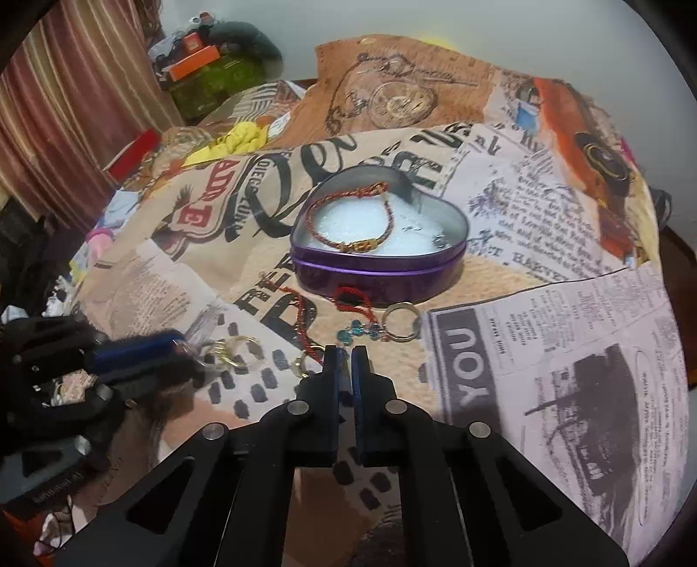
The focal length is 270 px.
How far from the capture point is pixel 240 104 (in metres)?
0.829

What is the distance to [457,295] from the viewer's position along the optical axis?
0.149m

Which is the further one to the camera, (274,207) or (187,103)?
(187,103)

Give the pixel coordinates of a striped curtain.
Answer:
(65, 109)

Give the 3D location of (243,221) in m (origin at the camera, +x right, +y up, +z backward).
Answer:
(-0.091, 0.063, -0.239)

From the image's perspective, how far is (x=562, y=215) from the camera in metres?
0.161

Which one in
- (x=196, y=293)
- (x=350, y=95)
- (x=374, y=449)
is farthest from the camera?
(x=350, y=95)

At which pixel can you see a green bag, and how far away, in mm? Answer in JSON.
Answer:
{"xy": [218, 79], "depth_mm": 1018}

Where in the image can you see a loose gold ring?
(401, 323)

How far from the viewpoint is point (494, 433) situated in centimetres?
6.1

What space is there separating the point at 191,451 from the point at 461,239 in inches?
5.93

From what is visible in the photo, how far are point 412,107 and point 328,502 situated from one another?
533 millimetres

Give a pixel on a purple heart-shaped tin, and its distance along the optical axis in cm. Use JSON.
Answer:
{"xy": [379, 266], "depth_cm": 12.9}

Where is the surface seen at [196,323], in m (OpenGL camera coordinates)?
(-0.092, -0.023, -0.155)

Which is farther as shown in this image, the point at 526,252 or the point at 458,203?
the point at 458,203

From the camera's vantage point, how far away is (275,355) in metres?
0.134

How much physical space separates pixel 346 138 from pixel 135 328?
287 mm

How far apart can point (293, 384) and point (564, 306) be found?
17.0 cm

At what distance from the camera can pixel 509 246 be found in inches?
6.27

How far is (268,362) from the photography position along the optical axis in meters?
0.132

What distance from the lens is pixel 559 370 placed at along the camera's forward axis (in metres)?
0.107
